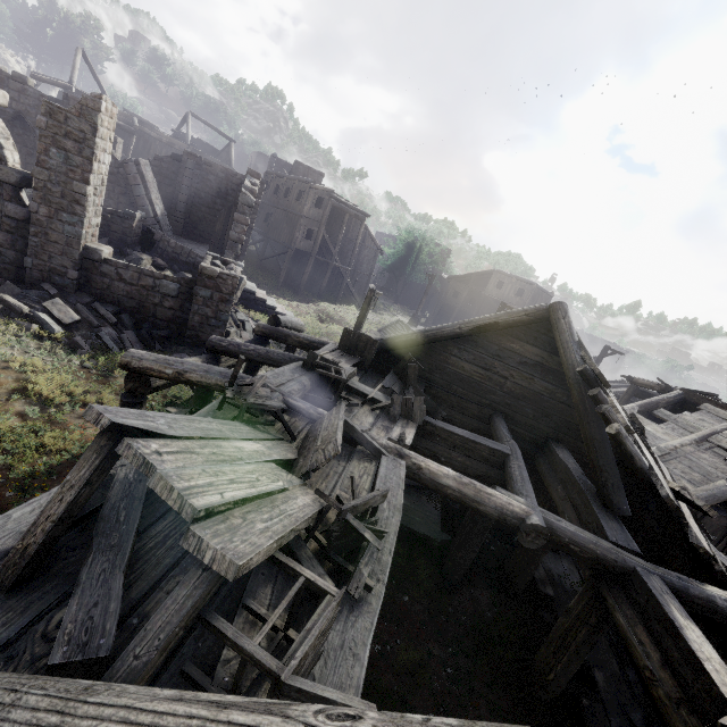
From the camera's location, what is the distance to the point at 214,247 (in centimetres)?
2231

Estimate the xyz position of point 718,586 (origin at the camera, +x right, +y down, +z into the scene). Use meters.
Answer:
(5.94, 3.74, 6.09)

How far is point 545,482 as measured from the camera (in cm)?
859

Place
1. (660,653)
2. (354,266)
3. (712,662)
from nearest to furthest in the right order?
(712,662) → (660,653) → (354,266)

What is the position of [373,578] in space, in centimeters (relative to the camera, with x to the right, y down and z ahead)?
(9, 195, 330)

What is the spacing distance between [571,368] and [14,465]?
11.0m

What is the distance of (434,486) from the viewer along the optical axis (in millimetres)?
5625

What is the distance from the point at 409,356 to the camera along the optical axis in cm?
909

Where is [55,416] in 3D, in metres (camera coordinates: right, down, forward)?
(-6.68, 1.14, 7.87)

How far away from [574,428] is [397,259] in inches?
1801

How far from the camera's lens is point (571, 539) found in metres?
5.48

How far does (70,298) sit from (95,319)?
3.99 ft

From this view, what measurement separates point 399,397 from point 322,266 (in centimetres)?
3258

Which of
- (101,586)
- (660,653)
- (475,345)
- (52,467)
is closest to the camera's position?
(101,586)

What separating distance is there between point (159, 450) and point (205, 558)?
84 centimetres

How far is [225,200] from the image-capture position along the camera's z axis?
28812 millimetres

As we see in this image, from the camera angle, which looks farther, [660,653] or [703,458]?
[703,458]

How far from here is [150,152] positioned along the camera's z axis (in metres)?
34.6

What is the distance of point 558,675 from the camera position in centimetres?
614

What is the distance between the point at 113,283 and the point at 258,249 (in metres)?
26.0

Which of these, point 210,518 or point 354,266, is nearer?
point 210,518

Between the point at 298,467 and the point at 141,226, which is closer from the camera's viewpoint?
the point at 298,467

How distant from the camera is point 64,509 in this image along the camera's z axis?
7.66 feet
